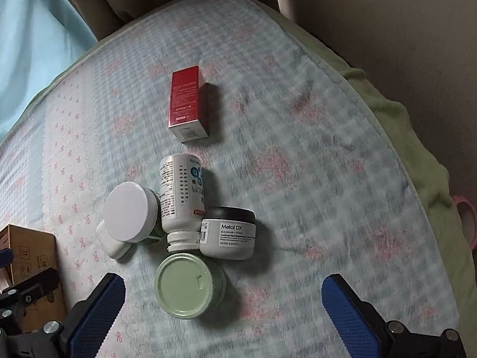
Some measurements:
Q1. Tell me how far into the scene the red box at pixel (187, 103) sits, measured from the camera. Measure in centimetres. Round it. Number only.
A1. 28

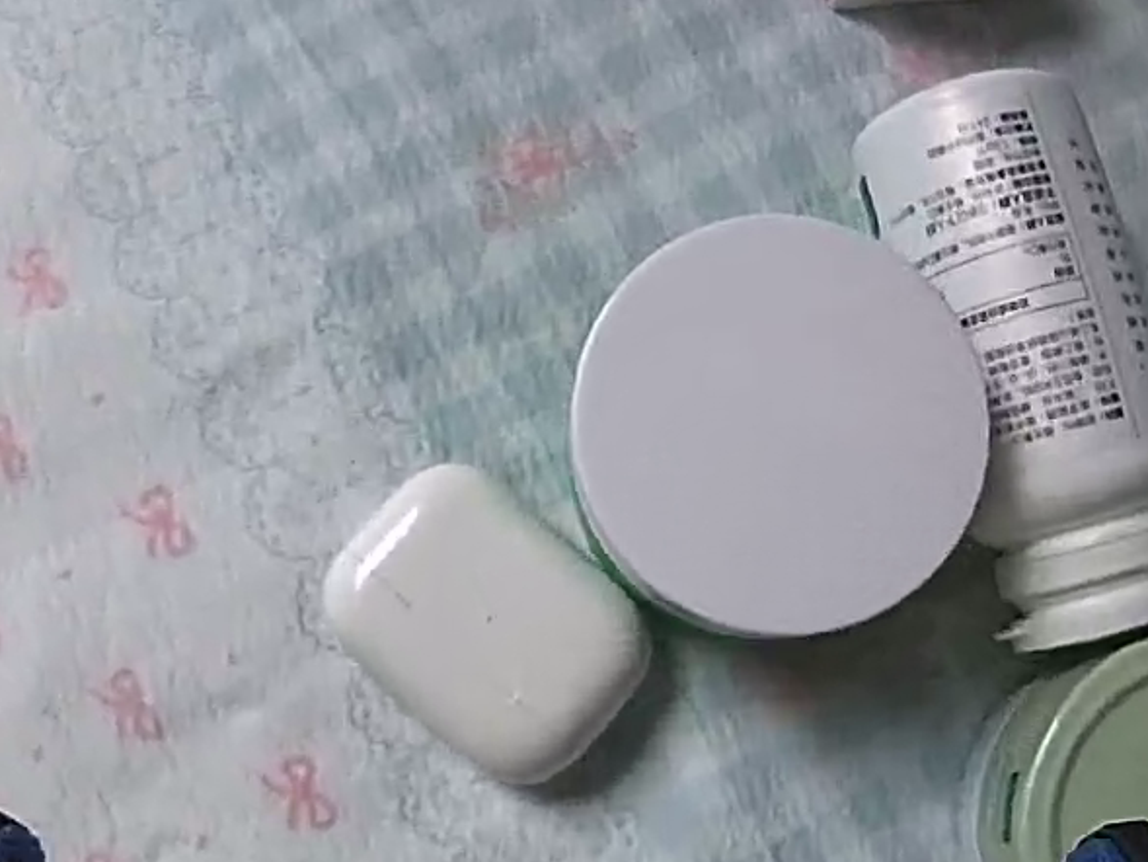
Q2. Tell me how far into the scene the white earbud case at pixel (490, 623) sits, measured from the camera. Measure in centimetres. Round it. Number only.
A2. 22

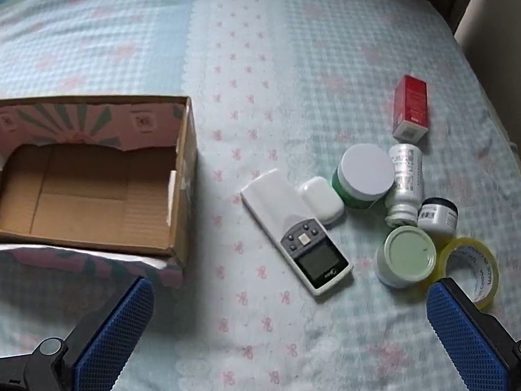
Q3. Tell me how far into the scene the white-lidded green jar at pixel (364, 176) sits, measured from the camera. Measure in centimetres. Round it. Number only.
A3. 38

